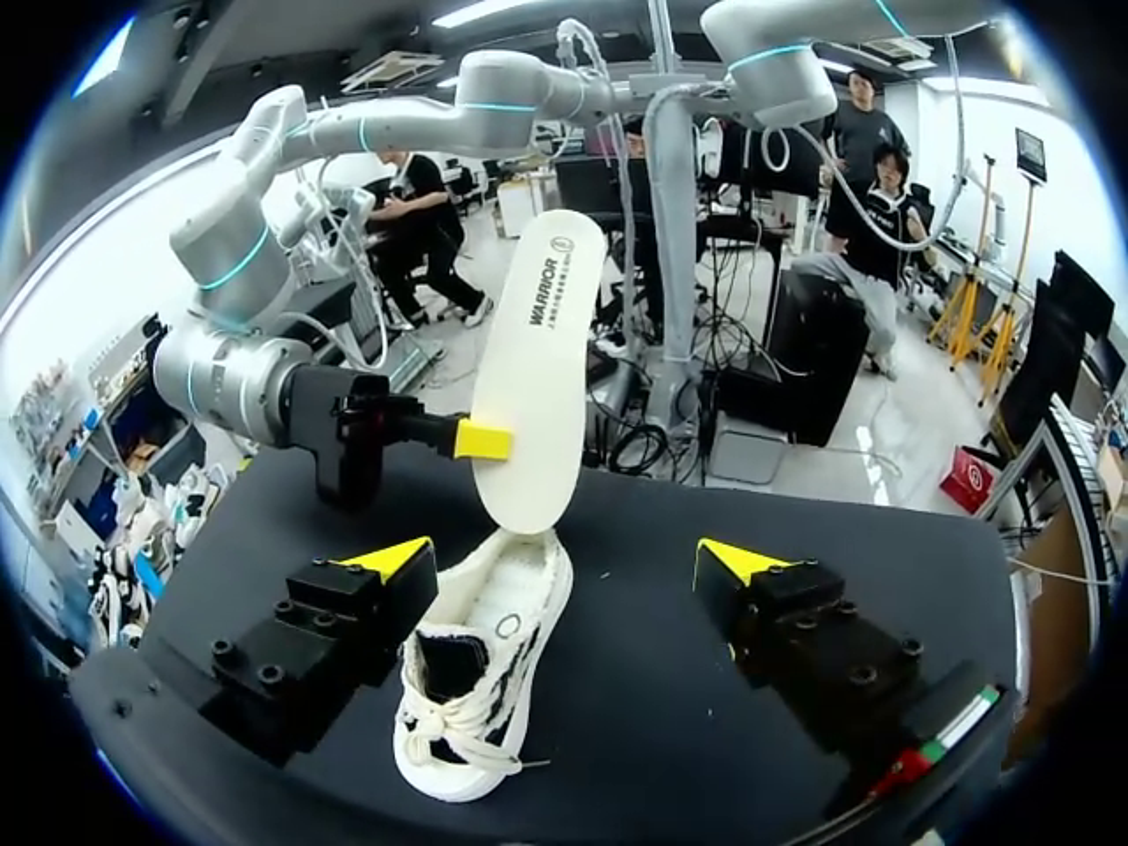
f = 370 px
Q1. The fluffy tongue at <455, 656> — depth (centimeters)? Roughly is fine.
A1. 18 cm.

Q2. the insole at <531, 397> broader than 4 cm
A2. Yes.

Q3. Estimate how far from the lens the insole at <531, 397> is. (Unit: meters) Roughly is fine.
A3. 0.26 m.

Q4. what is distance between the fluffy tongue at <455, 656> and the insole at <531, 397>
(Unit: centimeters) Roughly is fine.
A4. 18 cm.

